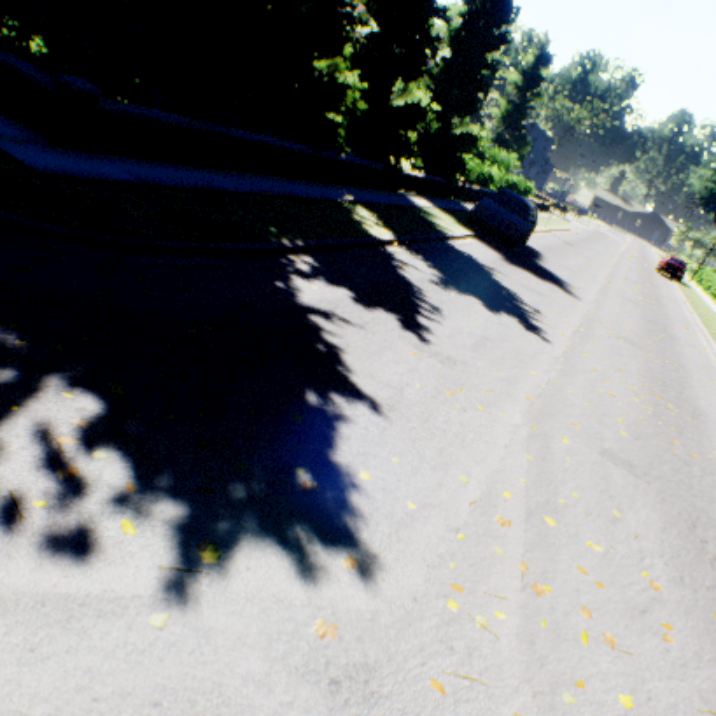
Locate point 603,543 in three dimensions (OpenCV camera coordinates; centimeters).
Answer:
(223, 168, 481)

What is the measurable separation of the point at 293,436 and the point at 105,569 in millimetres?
1821

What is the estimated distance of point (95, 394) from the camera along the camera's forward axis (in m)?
4.17

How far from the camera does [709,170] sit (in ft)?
220

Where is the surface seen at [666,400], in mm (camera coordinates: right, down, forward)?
(5864, 795, 10003)

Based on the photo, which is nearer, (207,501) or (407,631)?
(407,631)

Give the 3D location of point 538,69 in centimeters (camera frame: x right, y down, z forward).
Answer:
(2037, -3229, 6132)

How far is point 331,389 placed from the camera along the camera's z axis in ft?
18.0

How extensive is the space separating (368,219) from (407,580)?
10743mm

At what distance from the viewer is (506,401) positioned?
22.7 ft

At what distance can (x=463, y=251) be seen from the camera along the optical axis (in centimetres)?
1537

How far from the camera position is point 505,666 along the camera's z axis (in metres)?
3.24

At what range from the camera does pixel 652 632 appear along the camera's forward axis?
396 cm

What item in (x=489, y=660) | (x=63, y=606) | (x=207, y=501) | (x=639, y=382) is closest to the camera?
(x=63, y=606)

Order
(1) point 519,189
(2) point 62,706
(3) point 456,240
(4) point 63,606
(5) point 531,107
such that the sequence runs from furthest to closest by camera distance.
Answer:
(5) point 531,107, (1) point 519,189, (3) point 456,240, (4) point 63,606, (2) point 62,706

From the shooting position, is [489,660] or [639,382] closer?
[489,660]

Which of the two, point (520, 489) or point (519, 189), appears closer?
point (520, 489)

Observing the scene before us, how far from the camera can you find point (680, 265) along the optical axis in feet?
134

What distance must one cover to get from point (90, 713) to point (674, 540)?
5.29 meters

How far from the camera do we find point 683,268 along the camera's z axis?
4041 cm

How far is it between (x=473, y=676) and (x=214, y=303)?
448 cm

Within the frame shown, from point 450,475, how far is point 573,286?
1482cm

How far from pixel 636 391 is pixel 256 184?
27.8 ft
